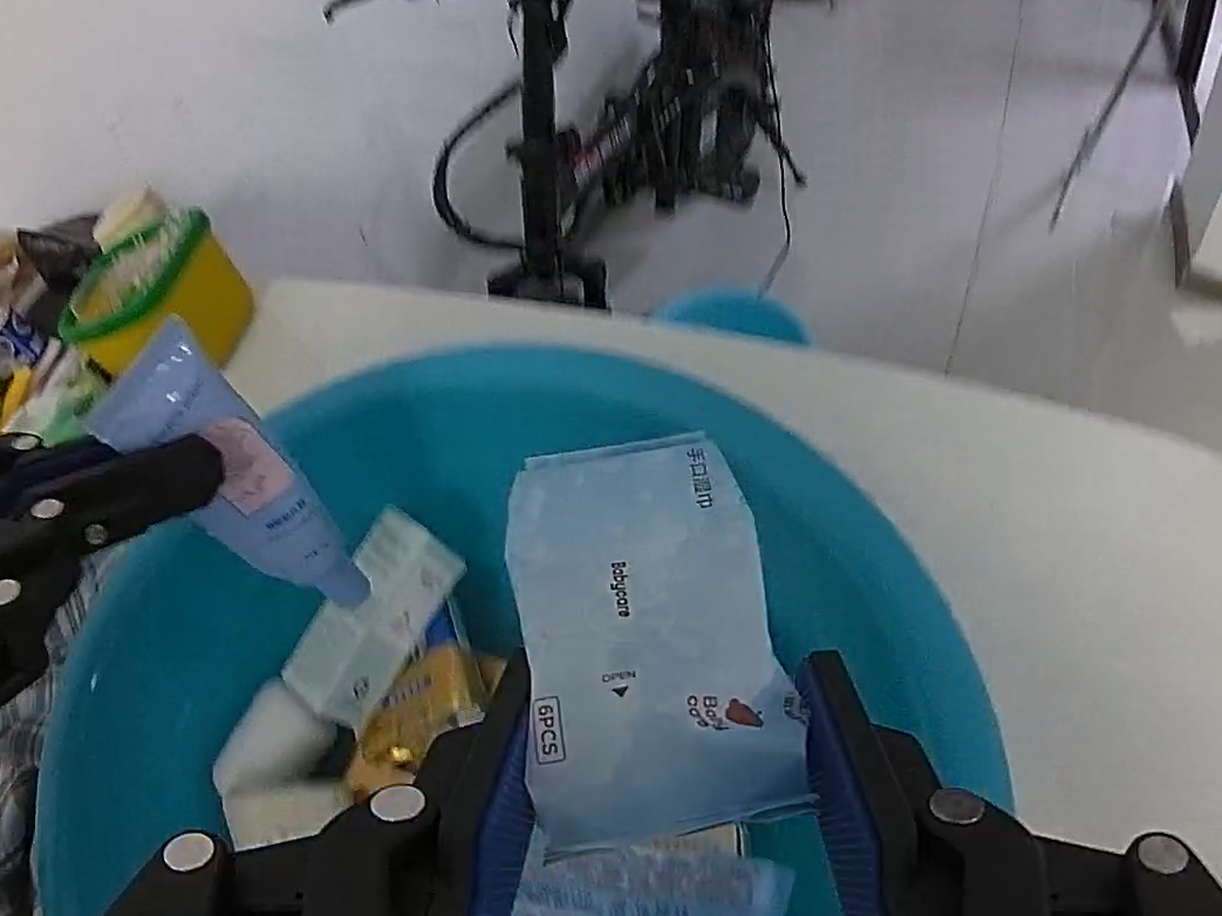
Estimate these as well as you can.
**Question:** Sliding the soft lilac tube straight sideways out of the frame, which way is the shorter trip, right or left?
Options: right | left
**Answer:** left

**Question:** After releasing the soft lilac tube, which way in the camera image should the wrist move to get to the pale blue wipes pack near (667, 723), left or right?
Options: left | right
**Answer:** right

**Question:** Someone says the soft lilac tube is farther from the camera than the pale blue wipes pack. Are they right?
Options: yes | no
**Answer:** yes

